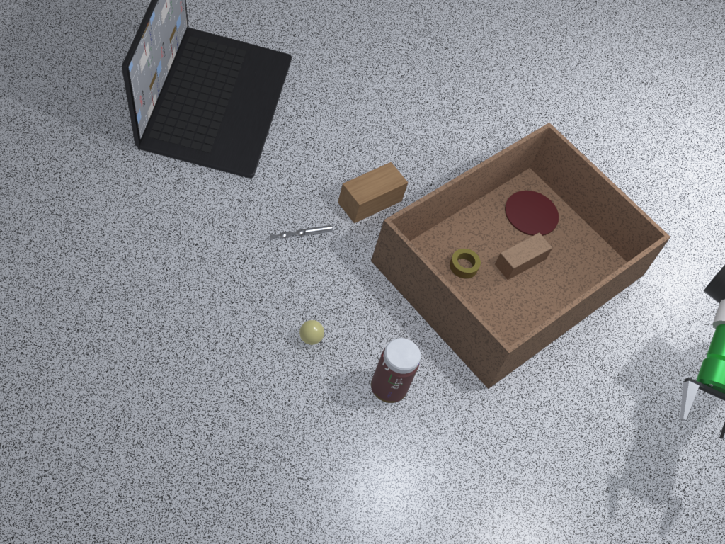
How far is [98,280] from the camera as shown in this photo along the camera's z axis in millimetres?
1753

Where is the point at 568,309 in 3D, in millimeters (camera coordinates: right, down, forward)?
(328, 59, 1737)

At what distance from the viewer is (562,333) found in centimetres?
184.3

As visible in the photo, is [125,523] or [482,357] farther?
[482,357]

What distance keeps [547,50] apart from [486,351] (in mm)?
801

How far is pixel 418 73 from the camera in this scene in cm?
213.8

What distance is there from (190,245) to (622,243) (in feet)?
2.504

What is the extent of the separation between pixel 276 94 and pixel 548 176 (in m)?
0.527

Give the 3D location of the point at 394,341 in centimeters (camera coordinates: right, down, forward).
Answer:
(4.8, 10.6, 165.4)

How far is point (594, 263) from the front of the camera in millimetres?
1948

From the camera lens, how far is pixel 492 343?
169.5 centimetres

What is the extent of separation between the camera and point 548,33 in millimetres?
2269

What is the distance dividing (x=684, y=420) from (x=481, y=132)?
75.5 cm

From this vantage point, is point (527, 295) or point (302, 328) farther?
point (527, 295)

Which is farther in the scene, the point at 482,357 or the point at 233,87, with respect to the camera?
the point at 233,87

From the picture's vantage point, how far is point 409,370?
163.8 cm

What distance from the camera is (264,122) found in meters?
1.982
